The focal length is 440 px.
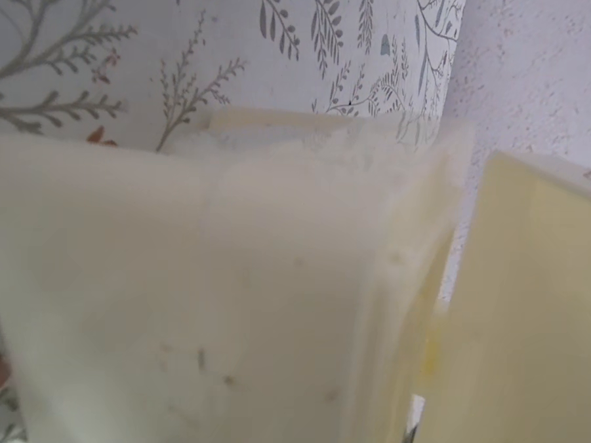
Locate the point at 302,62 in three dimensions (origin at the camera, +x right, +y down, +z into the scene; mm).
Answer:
(2, -61, 194)

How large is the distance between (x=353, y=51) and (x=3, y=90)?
189 mm

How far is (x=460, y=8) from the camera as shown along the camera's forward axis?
1.615 feet

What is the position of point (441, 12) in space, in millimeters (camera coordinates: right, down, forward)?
(127, -169, 415)

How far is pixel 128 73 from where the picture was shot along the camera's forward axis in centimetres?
11.2

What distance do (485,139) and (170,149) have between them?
20.41 inches

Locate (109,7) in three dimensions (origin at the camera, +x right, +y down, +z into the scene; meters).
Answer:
(-0.042, -0.044, 0.104)

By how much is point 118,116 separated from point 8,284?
4.5 centimetres

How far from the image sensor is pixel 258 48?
16.3cm

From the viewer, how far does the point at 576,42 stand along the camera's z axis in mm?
509

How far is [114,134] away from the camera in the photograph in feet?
0.361

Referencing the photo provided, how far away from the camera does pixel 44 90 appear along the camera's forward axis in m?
0.092

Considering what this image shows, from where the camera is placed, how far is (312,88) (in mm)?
208

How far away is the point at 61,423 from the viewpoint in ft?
0.309

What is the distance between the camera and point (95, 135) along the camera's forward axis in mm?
105

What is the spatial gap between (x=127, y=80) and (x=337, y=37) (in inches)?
5.34
